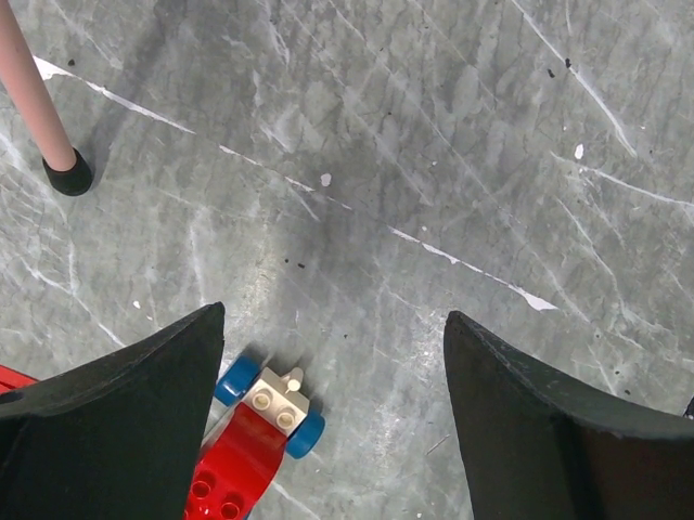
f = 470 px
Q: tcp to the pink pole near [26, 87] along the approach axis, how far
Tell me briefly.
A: Approximately 80 mm.
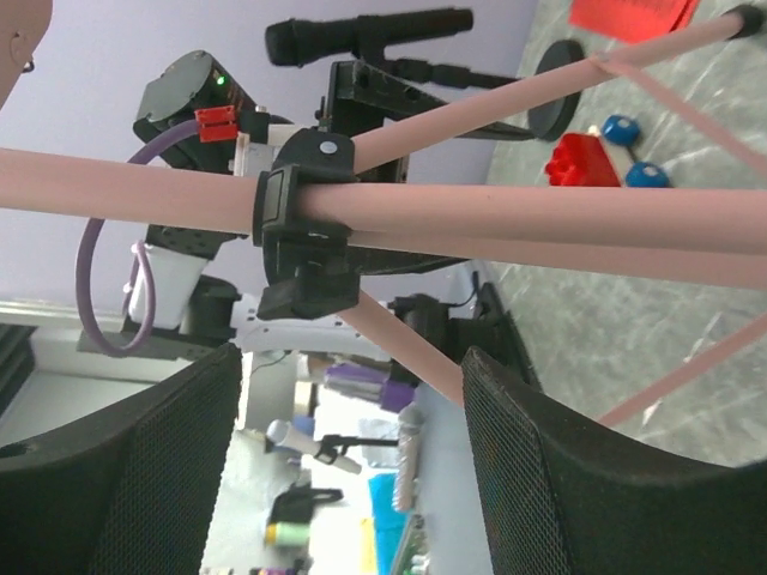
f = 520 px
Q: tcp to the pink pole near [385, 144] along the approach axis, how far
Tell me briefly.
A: Approximately 84 mm.
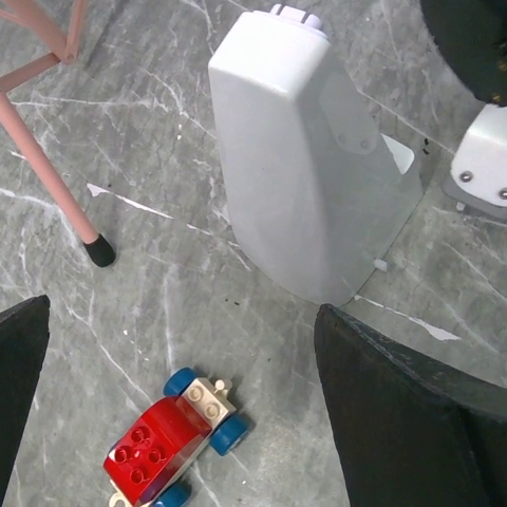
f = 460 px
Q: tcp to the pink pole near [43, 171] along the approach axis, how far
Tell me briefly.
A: Approximately 177 mm.
